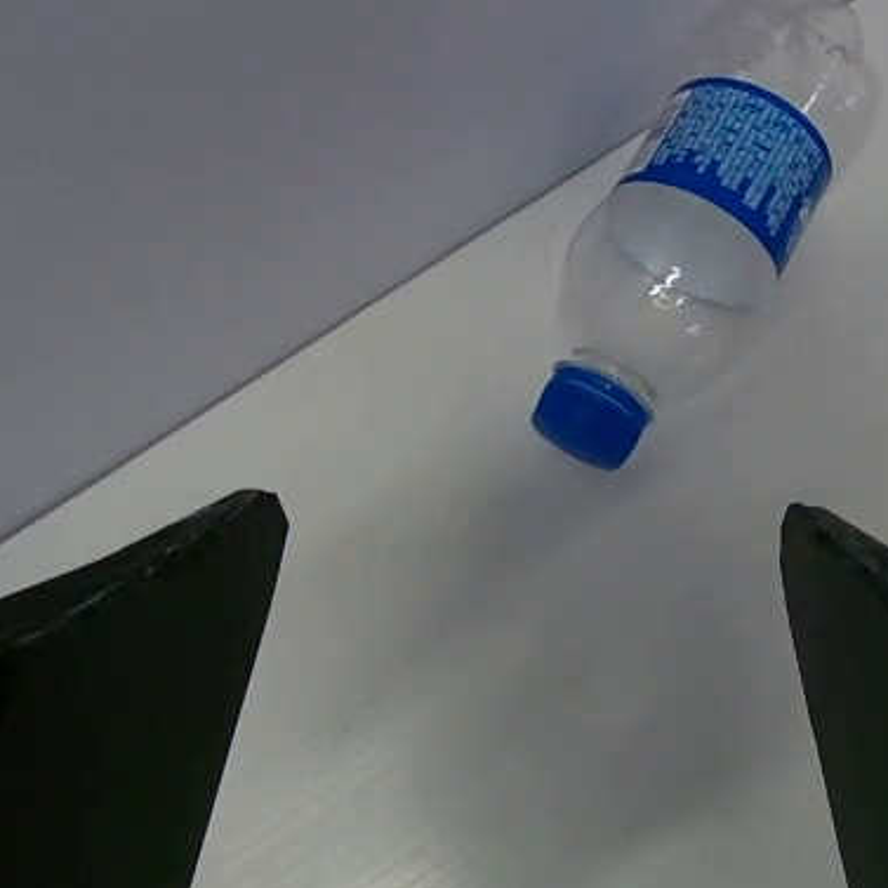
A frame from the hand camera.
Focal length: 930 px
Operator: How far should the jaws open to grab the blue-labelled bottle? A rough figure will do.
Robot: It measures about 53 millimeters.
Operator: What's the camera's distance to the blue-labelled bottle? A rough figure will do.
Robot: Its depth is about 259 millimeters.
